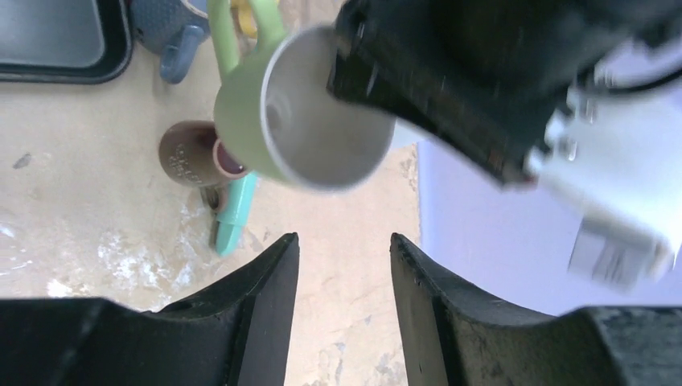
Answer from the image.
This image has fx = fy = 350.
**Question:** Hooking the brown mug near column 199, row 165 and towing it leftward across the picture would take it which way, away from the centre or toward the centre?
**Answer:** away from the centre

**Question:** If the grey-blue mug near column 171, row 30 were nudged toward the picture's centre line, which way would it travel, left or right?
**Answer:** right

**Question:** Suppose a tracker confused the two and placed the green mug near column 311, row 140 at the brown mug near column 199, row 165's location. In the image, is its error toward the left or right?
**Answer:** left

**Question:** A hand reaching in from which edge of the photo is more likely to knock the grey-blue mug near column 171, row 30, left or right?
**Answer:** left

